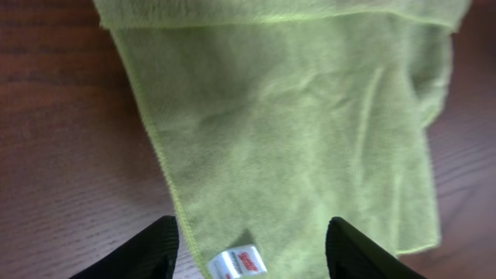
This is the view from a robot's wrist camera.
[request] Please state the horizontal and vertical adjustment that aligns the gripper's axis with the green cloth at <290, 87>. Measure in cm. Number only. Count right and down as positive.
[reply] (2.9, -2.7)
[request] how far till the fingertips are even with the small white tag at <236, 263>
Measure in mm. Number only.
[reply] 46
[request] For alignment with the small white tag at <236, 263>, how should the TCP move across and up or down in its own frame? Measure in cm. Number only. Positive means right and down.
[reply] (-0.8, 7.9)
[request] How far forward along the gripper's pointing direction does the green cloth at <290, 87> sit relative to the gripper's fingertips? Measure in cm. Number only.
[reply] 10.5
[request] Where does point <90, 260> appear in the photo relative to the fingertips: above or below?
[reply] below
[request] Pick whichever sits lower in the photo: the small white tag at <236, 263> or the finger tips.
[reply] the small white tag at <236, 263>
